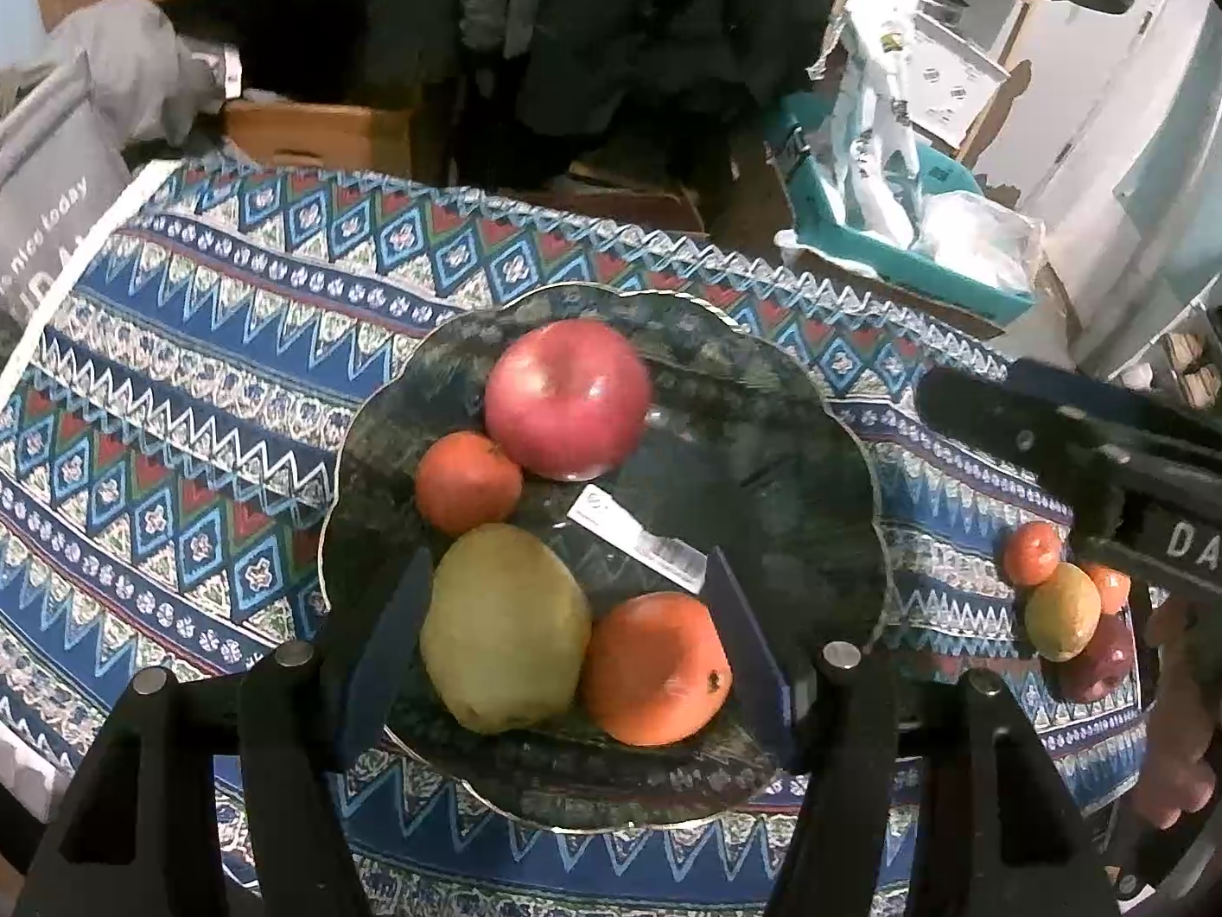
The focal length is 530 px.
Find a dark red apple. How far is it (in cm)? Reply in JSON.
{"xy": [566, 403], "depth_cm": 21.6}
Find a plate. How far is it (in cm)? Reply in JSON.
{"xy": [792, 512], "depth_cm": 24.7}
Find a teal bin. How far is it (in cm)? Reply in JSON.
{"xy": [801, 114], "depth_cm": 50.5}
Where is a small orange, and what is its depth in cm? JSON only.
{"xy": [657, 676], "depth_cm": 17.0}
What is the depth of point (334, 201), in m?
0.297
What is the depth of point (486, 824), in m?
0.168
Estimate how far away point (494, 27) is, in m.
0.408
